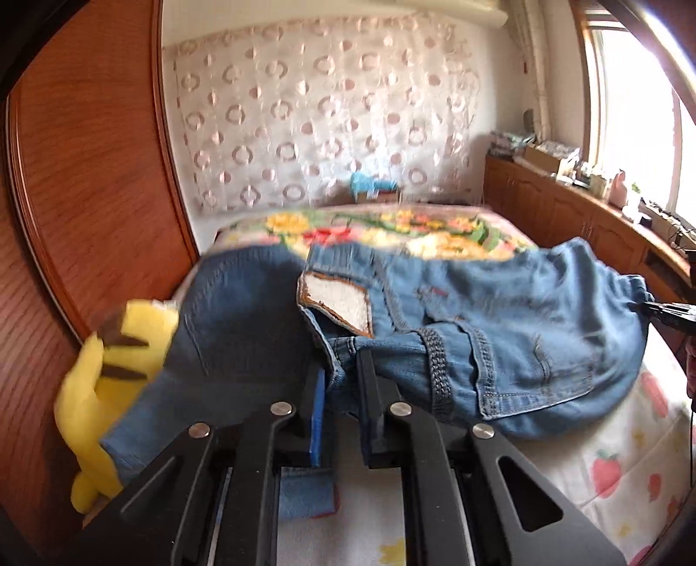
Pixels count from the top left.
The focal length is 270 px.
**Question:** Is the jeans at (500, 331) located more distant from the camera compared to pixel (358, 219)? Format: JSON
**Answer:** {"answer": false}

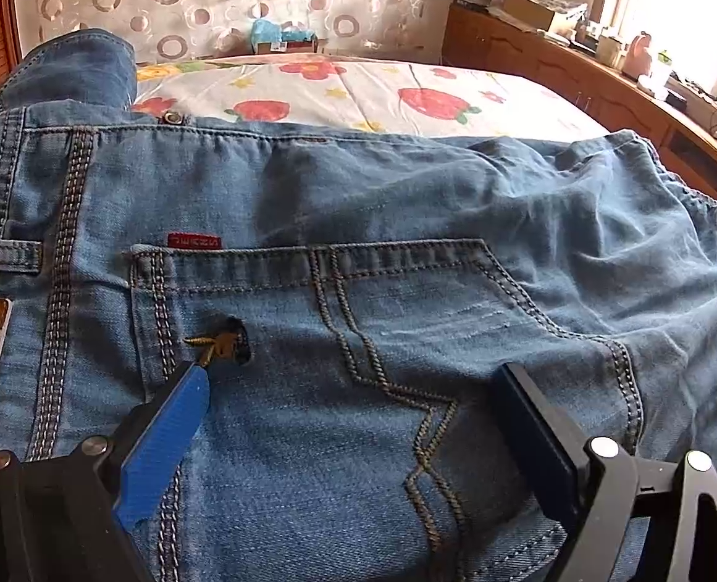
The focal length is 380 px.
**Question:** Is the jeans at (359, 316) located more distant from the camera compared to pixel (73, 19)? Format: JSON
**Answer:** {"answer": false}

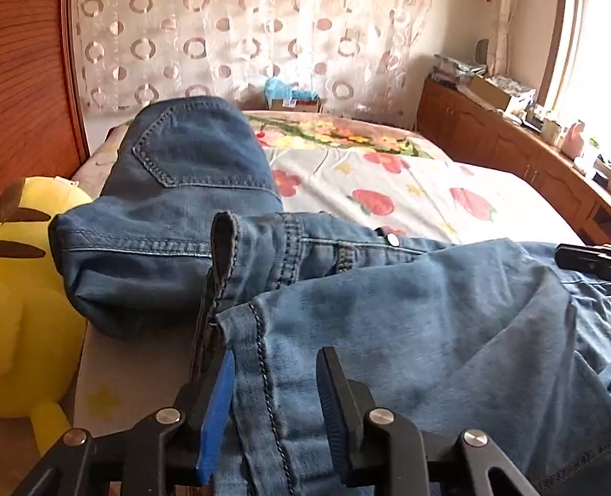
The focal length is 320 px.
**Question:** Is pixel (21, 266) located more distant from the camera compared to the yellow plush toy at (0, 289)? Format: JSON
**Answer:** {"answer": true}

